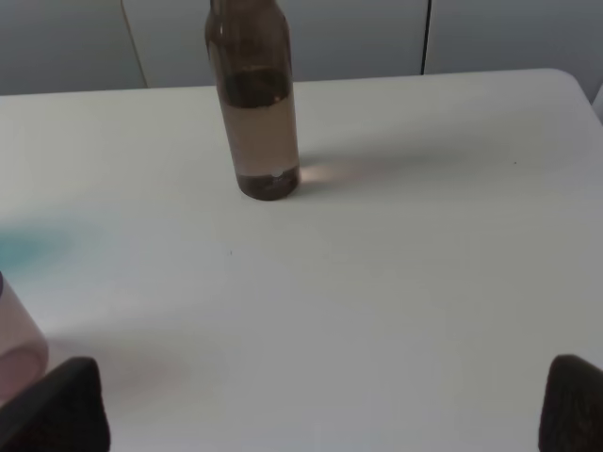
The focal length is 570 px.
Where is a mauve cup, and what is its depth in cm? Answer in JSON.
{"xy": [24, 347], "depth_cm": 40.7}
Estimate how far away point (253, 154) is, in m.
0.516
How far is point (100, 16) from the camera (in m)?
0.781
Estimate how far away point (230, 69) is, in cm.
45.7
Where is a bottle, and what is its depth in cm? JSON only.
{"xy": [246, 30], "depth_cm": 44.3}
